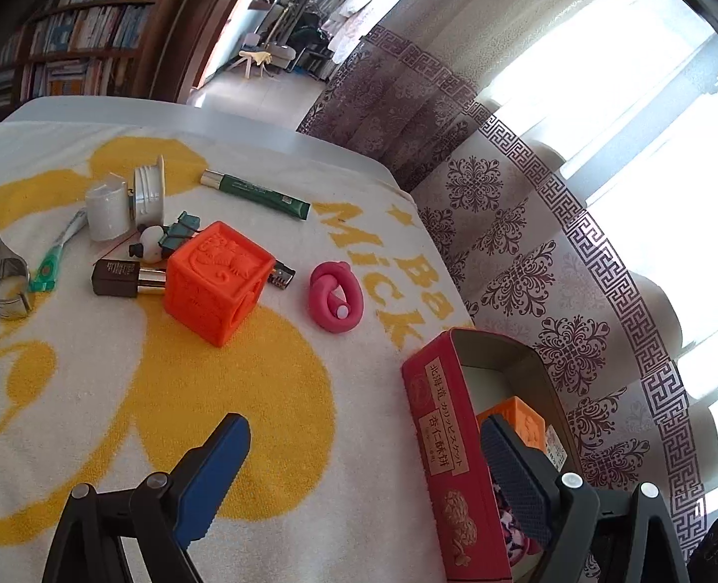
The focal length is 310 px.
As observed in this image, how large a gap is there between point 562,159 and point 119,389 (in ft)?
2.263

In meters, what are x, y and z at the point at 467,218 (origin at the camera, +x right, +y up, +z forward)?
(0.236, 0.164, 0.634)

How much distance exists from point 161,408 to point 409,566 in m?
0.193

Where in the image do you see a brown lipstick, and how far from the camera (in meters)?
[126,278], 0.164 meters

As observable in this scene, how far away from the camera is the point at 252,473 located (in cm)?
14.9

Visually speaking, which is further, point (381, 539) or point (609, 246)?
point (609, 246)

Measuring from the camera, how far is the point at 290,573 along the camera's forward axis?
0.114m

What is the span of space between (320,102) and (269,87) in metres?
2.844

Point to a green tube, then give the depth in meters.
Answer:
[254, 193], 0.303 meters

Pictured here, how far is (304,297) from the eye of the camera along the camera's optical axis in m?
0.262

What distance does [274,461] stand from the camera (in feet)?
0.526

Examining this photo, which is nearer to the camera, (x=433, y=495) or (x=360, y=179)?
(x=433, y=495)

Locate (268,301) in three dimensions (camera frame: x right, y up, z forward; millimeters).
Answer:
(-73, -7, 239)

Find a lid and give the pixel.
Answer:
[152, 188]

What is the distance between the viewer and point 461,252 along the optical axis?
61.3 centimetres

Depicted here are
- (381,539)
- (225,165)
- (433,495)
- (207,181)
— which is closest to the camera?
(381,539)

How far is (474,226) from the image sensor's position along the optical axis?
620mm

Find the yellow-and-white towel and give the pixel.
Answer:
(85,403)

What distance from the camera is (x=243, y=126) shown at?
0.430 meters

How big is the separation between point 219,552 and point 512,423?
0.777ft

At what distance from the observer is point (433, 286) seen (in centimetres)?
38.6
